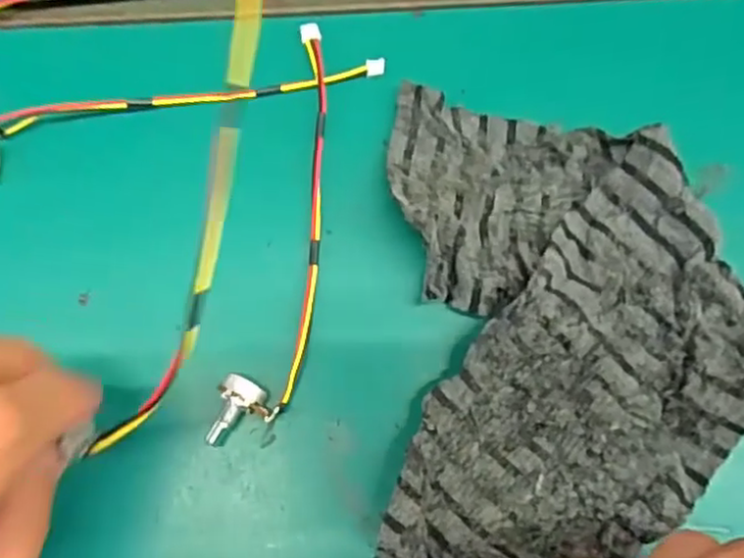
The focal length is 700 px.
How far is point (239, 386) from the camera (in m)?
0.252
